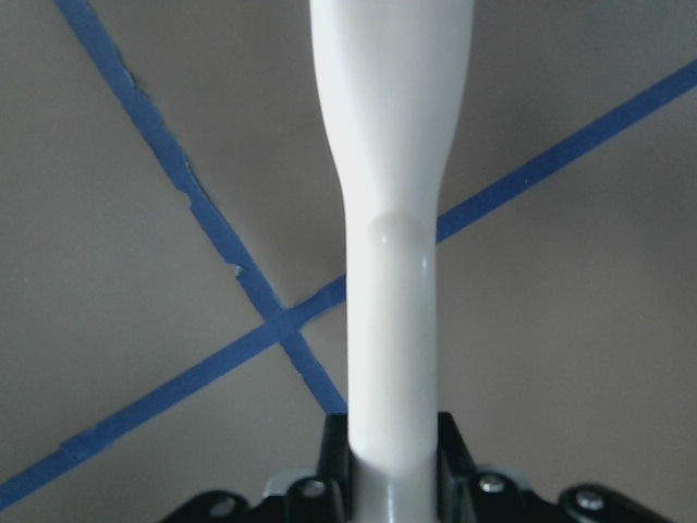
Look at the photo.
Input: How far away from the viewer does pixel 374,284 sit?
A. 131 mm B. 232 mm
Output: A. 131 mm
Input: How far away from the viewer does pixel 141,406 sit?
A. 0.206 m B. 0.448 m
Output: A. 0.206 m
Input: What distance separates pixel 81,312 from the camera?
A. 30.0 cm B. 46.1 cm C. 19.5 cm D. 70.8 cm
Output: C. 19.5 cm
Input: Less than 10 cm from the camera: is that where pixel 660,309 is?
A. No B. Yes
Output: A. No
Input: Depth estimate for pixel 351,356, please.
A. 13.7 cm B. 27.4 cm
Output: A. 13.7 cm
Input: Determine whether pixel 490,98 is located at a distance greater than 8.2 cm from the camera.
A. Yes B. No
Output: A. Yes
